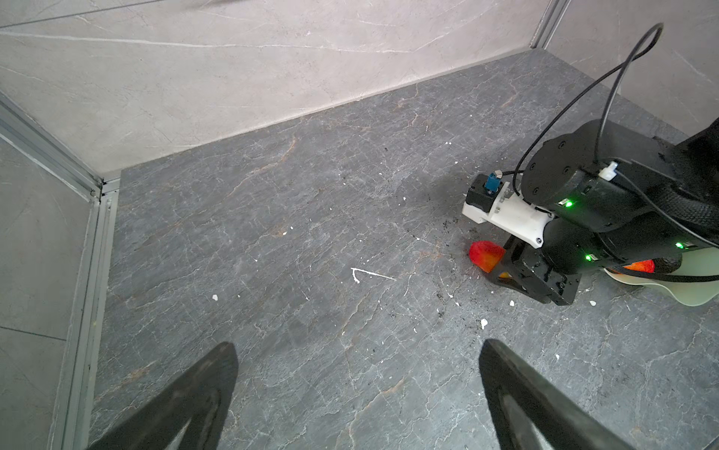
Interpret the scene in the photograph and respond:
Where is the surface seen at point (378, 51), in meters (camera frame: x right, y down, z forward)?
(0.045, -0.350, 0.576)

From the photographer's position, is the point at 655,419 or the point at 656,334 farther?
the point at 656,334

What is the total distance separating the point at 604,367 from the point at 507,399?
1.199 ft

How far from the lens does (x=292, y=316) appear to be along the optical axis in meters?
0.352

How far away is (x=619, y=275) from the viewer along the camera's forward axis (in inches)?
14.23

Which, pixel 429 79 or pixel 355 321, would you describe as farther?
pixel 429 79

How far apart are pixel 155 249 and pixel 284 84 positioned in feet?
1.258

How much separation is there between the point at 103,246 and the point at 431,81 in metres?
0.763

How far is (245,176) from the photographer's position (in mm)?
492

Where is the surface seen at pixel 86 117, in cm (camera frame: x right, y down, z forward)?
(-48.8, -16.2, 44.9)

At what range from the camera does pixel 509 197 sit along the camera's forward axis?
29.4cm

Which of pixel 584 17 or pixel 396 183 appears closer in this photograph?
pixel 396 183

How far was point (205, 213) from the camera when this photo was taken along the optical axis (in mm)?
446

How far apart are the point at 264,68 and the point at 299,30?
0.097 m

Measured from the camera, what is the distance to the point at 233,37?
0.456 meters

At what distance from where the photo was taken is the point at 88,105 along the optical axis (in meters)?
0.438

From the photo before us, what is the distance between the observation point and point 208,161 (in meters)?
0.517

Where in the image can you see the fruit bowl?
[692, 288]
